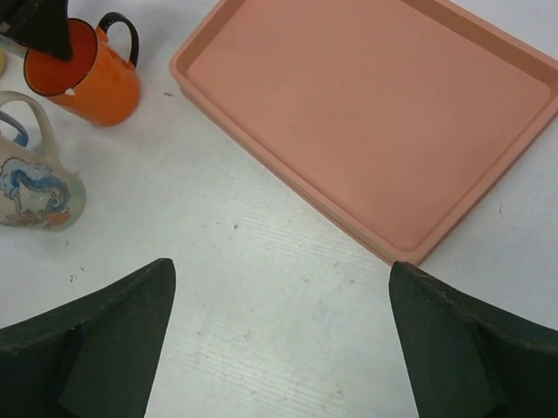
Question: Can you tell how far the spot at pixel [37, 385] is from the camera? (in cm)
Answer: It's 6.8 cm away.

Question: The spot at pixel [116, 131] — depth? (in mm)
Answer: Estimated at 474 mm.

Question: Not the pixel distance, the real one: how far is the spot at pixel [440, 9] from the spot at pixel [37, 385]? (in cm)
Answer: It's about 44.1 cm.

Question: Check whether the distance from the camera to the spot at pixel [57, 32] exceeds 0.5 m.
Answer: no

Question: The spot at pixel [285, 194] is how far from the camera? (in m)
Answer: It's 0.404 m away.

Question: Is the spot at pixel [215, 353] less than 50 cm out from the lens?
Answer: yes

